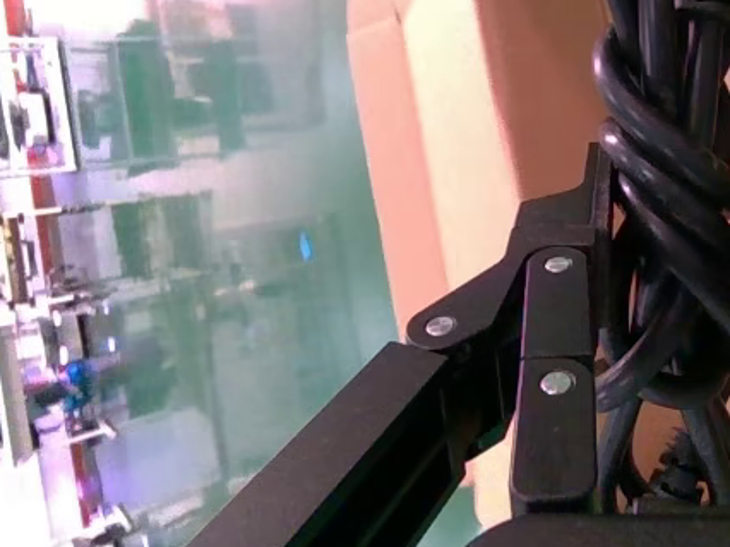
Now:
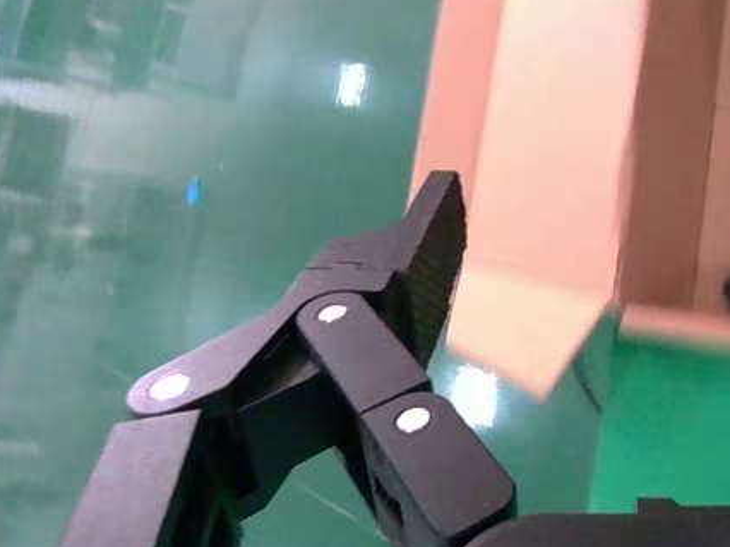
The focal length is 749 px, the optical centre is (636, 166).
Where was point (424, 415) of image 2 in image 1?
on the gripper
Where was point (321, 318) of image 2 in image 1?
on the gripper
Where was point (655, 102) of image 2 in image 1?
hidden
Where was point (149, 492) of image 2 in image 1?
on the gripper
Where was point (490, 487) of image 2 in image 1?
on the gripper
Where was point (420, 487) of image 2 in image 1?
on the gripper
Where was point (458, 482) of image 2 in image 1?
on the gripper
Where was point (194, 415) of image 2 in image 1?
on the gripper
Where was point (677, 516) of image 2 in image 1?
on the gripper
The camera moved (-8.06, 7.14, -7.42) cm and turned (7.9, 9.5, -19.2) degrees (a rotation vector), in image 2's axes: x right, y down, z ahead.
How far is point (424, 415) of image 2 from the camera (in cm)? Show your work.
In image 1: it moves with the camera, so can't triangulate
Estimated depth ≈ 8.9 cm
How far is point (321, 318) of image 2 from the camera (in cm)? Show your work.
In image 1: it moves with the camera, so can't triangulate
Estimated depth ≈ 10.7 cm
